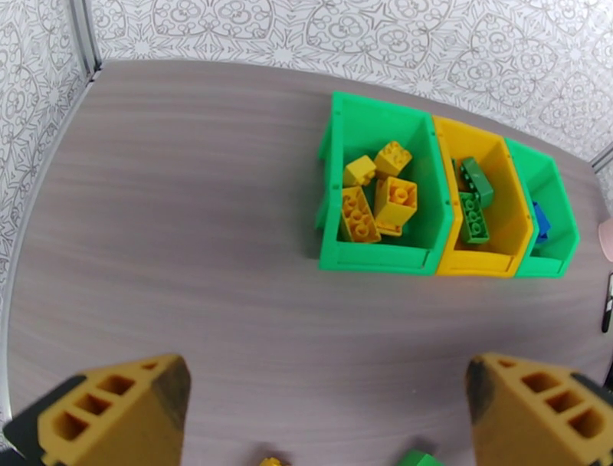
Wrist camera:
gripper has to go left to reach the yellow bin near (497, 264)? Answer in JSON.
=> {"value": false}
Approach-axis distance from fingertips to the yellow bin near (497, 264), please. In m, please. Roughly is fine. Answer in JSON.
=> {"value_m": 0.21}
